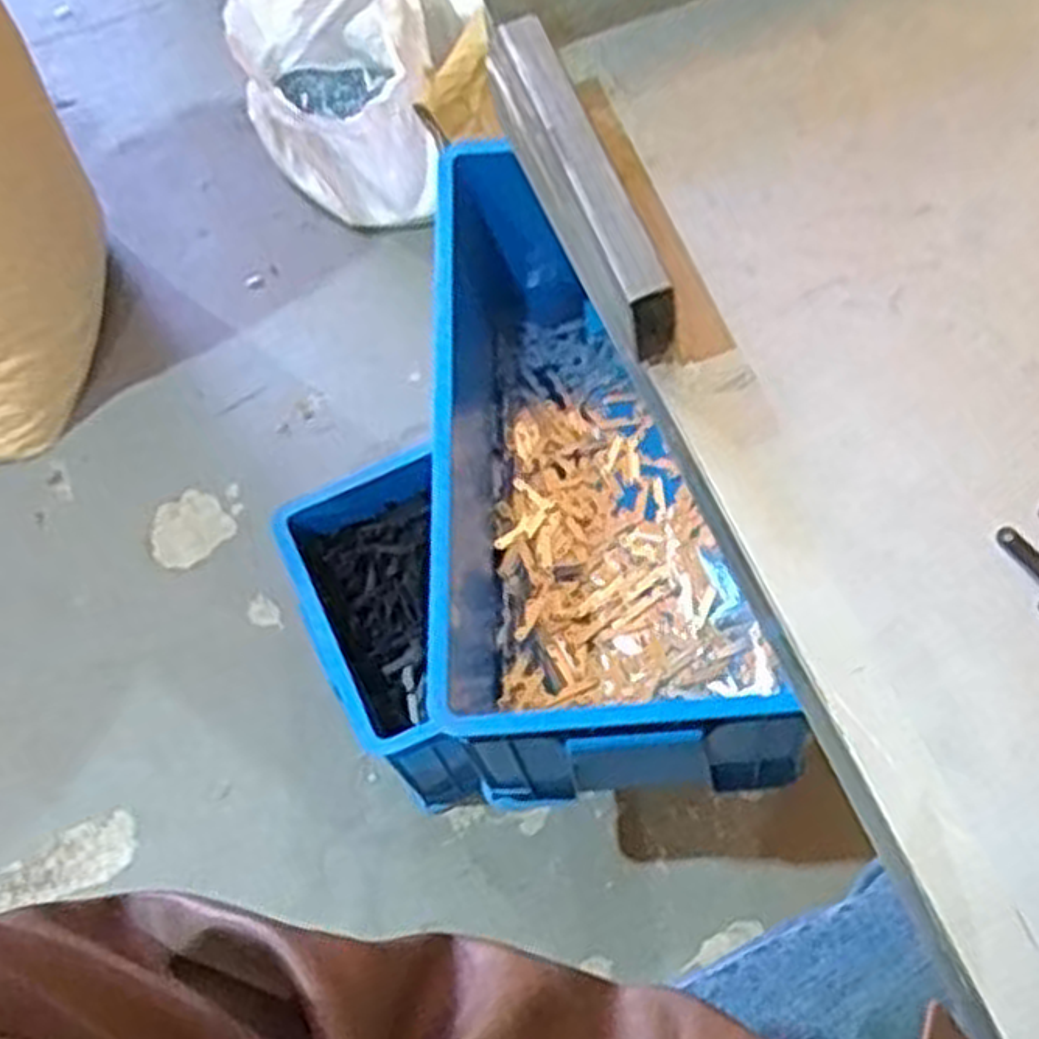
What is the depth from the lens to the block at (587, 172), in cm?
48.9
